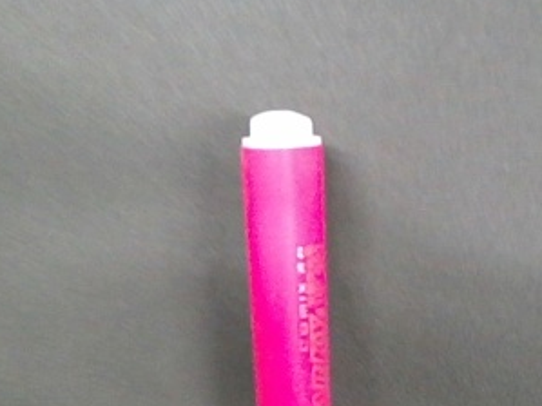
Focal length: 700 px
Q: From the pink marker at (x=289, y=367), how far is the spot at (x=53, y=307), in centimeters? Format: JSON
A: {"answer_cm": 6.7}
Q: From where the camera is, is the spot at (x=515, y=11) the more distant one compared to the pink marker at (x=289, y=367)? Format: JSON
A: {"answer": true}
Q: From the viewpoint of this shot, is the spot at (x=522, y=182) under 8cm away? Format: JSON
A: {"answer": false}
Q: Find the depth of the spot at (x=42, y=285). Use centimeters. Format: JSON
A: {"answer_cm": 16.9}
